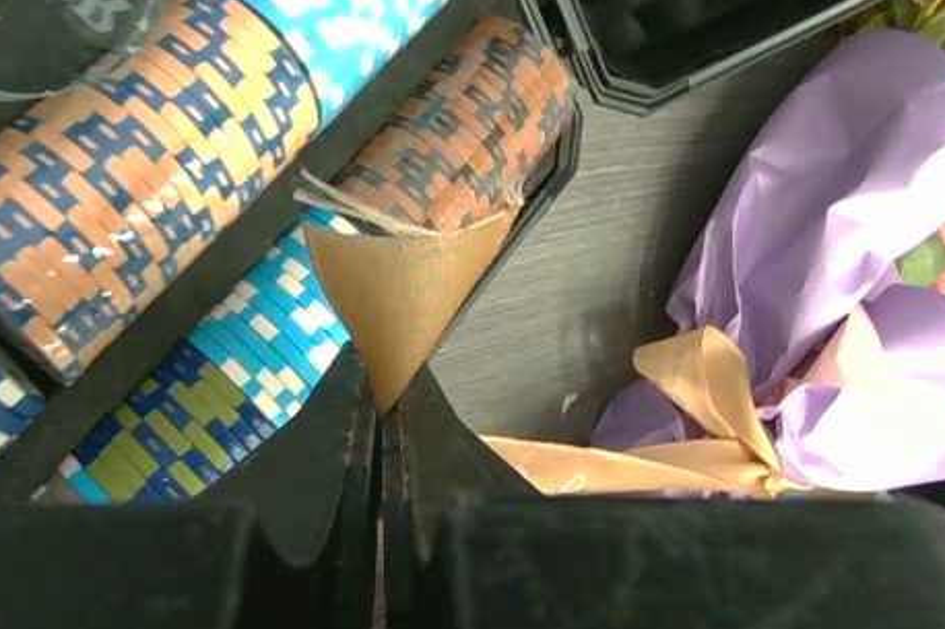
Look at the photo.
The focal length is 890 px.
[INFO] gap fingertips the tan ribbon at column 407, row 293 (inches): 1.8
